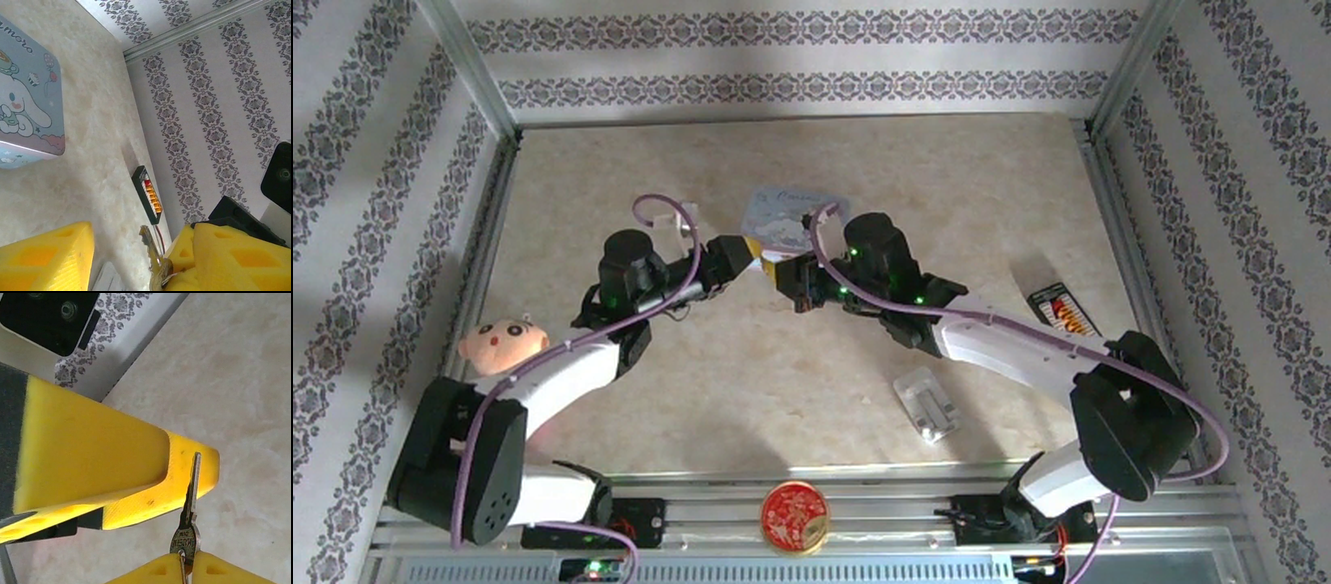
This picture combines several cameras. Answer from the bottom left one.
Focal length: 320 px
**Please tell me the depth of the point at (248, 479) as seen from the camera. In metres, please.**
It's roughly 0.320 m from the lens.

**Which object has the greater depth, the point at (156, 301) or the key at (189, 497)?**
the point at (156, 301)

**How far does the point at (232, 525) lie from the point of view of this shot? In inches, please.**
I'd say 11.9 in.

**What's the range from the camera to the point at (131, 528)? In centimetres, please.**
Close to 38.8 cm.

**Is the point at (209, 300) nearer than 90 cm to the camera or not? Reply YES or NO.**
YES

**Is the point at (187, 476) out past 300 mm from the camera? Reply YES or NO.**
NO

